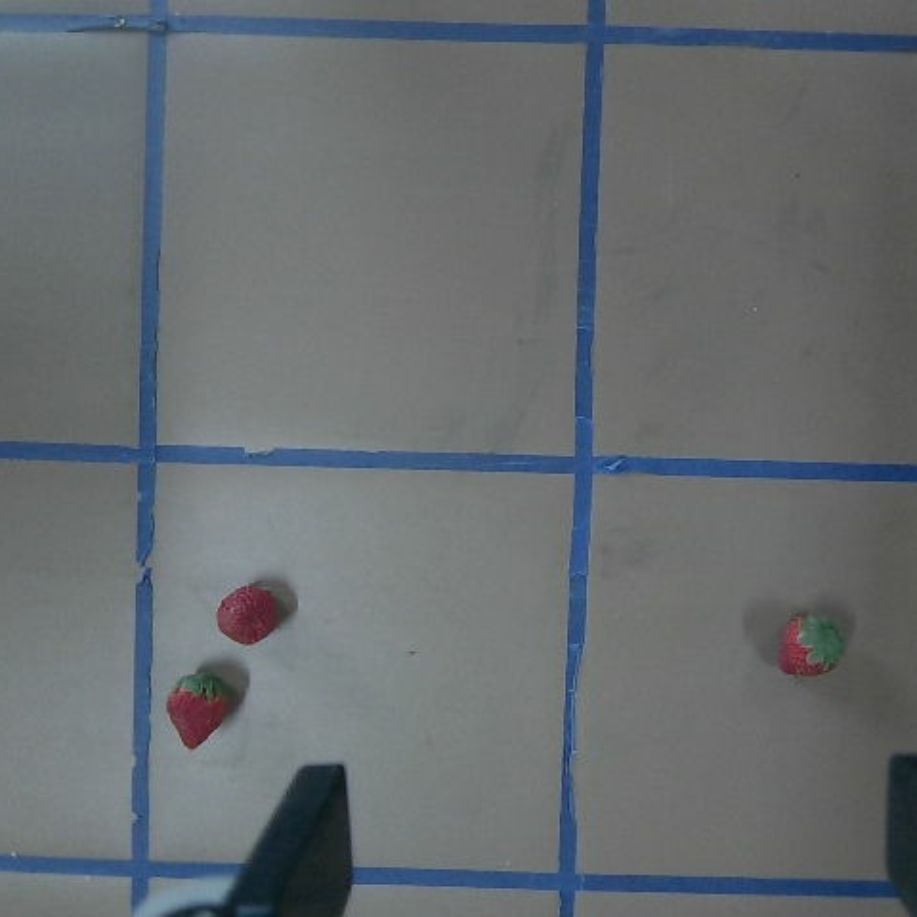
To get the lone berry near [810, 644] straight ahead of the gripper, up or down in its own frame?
down
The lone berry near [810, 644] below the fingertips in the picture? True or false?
false
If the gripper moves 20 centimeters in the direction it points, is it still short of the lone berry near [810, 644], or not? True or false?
true
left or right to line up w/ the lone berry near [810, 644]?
right
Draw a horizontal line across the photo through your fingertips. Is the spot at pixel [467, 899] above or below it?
below
